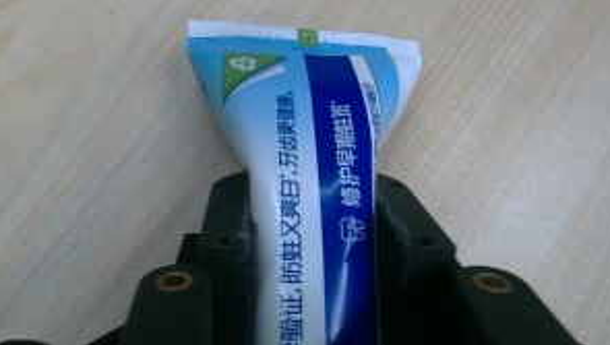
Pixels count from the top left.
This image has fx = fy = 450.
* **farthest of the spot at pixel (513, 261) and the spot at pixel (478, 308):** spot at pixel (513, 261)
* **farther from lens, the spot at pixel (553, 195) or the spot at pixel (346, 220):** spot at pixel (553, 195)
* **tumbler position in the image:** tumbler not visible
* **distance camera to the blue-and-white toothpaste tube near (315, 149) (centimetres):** 8.3
